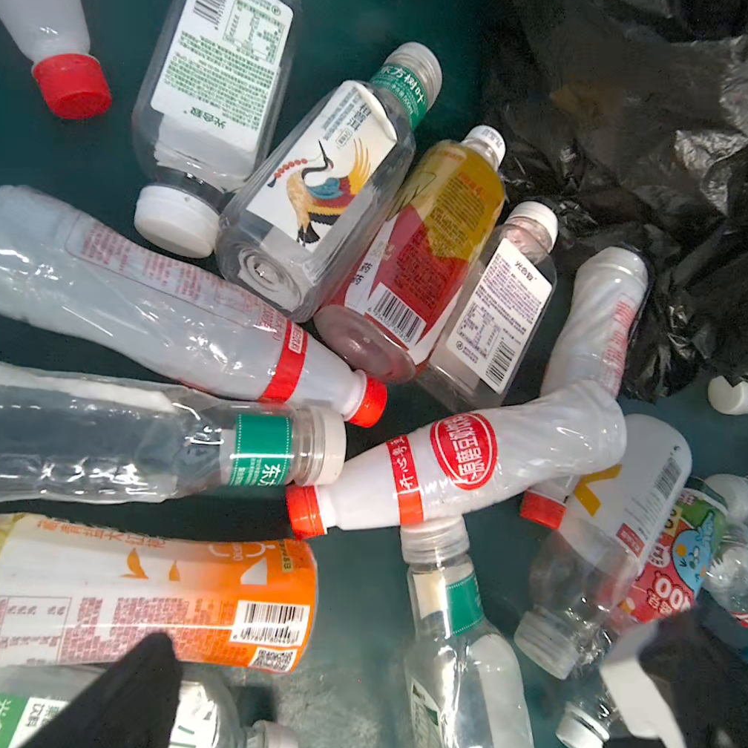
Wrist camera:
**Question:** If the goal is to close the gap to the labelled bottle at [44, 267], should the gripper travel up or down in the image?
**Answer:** up

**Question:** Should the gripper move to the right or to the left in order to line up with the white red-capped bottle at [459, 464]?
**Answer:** right

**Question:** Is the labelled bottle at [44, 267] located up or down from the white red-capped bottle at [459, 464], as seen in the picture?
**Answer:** up

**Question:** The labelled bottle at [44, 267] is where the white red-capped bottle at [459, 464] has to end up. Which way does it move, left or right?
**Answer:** left

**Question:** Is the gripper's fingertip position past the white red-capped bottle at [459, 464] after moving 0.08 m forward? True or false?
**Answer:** false

